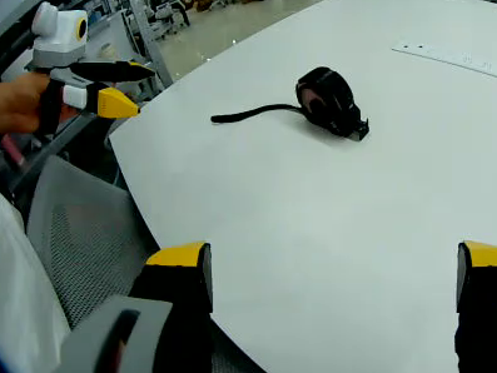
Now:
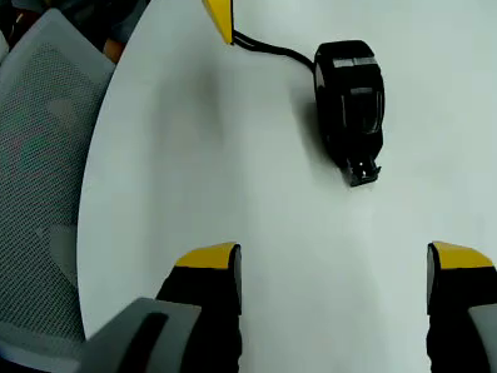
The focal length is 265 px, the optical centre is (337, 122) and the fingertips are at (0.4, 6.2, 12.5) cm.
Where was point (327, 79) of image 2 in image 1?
[317, 92]
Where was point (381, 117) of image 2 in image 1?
[351, 99]
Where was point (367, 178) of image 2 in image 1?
[364, 129]
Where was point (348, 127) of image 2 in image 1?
[342, 109]
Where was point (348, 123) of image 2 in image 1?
[342, 107]
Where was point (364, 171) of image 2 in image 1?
[360, 128]
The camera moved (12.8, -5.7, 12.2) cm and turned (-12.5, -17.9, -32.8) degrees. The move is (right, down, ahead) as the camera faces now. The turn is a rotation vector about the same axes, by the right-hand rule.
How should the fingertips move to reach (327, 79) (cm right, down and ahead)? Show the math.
In image 1: (317, 92)
Lens distortion: small
Without the rotation = (317, 92) rotated by (12.5, 17.9, 32.8) degrees = (437, 49)
Shift in x = 437 - 327 = 110 px
Pixels from centre = 437 - 337 = 100 px
Depth = (focal length × move right - pixels from centre × move ahead) / shift = (265 × 12.8 - 100 × 12.2) / 110 = (3392 - 1220) / 110 = 2172 / 110 = 19.7 cm
Right of the camera = (x - centre x) × depth / focal length = (327 - 337) × 19.7 / 265 = -0.7 cm
Down from the camera = (y - centre y) × depth / focal length = (79 - 122) × 19.7 / 265 = -3.2 cm
From the fingertips = (right, down, depth) - fingertips = (-0.7, -3.2, 19.7) - (0.4, 6.2, 12.5) = (-1.1, -9.4, 7.2) cm
Would closing now pinch that exact spot? no
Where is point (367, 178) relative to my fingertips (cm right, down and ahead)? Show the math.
In image 1: (364, 129)
Lens distortion: small
Without the rotation = (364, 129) rotated by (12.5, 17.9, 32.8) degrees = (458, 111)
Shift in x = 458 - 367 = 91 px
Pixels from centre = 458 - 337 = 121 px
Depth = (focal length × move right - pixels from centre × move ahead) / shift = (265 × 12.8 - 121 × 12.2) / 91 = (3392 - 1476.2) / 91 = 1915.8 / 91 = 21.1 cm
Right of the camera ≈ 2.4 cm
Down from the camera ≈ 4.6 cm
From the fingertips = (right, down, depth) - fingertips = (2.4, 4.6, 21.1) - (0.4, 6.2, 12.5) = (2.0, -1.6, 8.6) cm
Would closing now pinch that exact spot? no
